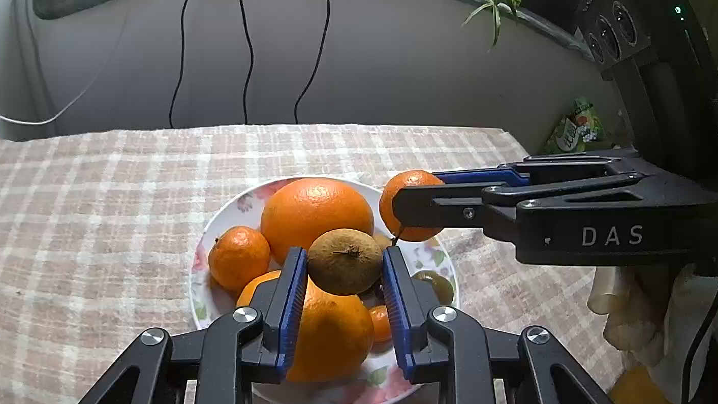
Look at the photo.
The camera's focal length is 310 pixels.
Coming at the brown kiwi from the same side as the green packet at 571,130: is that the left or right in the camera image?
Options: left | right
right
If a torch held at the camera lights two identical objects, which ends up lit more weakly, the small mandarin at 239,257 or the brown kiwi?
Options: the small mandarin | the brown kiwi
the small mandarin
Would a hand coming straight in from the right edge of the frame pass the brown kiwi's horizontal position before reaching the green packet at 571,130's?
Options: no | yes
no
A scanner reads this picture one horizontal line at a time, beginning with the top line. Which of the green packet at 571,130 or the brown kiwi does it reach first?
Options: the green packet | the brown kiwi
the green packet
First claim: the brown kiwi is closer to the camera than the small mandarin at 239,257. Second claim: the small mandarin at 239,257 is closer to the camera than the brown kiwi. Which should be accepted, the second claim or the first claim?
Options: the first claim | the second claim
the first claim
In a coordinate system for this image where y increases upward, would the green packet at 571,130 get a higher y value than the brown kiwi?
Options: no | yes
yes
